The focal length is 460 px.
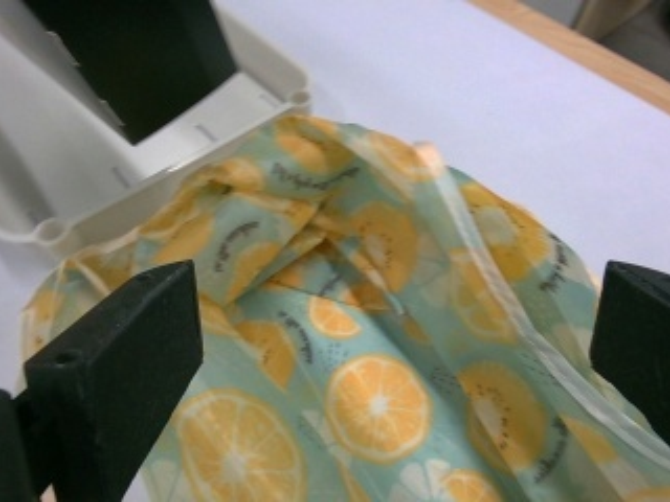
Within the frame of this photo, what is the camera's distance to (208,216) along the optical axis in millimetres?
204

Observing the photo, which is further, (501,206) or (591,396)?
(501,206)

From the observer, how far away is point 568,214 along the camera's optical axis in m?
0.292

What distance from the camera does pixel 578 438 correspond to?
0.521 feet

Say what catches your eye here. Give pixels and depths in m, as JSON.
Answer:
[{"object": "bag", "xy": [365, 314], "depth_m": 0.250}]

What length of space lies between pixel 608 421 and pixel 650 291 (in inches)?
3.90

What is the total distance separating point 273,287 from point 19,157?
197mm

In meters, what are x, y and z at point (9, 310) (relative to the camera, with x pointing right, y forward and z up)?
(-0.173, 0.249, -0.032)

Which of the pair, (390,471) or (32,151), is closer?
(390,471)

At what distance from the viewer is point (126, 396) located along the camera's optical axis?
0.220 ft

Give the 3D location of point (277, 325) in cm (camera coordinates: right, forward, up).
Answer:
(-3.0, 24.4, -4.0)

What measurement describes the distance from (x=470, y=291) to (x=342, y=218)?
80 millimetres

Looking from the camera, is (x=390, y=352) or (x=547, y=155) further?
(x=547, y=155)

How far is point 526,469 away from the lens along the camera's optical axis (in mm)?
182

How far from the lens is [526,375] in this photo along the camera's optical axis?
0.618 ft

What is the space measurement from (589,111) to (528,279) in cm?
24.5

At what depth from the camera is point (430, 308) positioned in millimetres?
211

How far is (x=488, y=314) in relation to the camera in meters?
0.196
